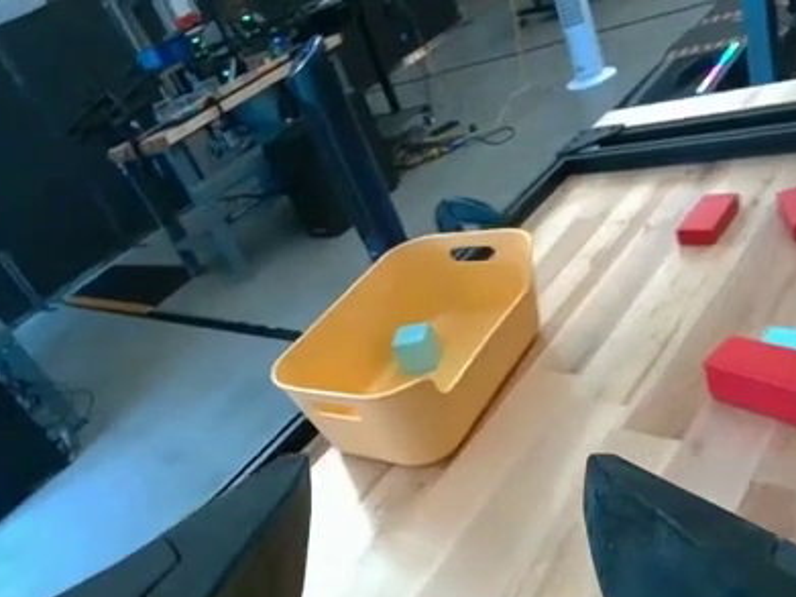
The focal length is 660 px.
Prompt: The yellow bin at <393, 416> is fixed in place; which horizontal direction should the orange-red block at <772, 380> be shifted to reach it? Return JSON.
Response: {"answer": "left"}

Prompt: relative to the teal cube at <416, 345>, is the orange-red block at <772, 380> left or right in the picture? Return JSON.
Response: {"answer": "right"}

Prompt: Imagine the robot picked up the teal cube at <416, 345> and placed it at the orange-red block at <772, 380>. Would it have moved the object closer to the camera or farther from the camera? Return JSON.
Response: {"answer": "closer"}

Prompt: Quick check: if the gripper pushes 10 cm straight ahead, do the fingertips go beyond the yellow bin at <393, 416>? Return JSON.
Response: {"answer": false}

